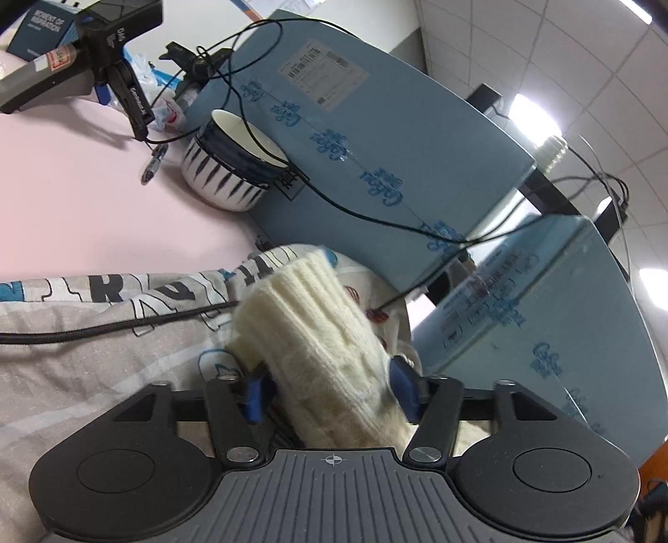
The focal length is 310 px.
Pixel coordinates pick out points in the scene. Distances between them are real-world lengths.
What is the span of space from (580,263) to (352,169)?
27.3 cm

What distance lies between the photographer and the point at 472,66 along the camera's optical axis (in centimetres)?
240.6

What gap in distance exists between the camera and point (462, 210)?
29.2 centimetres

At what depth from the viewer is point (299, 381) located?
0.371 ft

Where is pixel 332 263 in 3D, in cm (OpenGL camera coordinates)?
(-0.3, 2.1, -28.0)

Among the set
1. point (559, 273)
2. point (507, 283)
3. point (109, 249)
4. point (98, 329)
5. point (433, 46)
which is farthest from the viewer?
point (433, 46)

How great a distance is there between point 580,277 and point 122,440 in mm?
372

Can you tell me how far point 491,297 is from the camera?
311 millimetres

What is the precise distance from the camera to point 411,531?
4.0cm

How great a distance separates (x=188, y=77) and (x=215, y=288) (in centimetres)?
51.6

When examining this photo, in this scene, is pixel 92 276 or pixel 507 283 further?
pixel 507 283

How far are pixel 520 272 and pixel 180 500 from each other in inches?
13.11

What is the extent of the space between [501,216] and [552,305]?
0.11 m

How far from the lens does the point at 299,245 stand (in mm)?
278

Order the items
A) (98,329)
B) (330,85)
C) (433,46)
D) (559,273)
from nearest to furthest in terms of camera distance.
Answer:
(98,329), (559,273), (330,85), (433,46)

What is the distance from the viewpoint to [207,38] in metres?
1.31

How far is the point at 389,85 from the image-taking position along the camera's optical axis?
31.1 centimetres

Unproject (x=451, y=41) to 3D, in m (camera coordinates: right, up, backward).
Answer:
(1.160, 2.489, -2.253)

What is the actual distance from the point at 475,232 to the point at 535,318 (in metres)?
0.11

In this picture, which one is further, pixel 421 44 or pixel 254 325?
pixel 421 44

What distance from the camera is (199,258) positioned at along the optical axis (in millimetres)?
235

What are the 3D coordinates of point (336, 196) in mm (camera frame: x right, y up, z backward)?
(0, 103, -342)
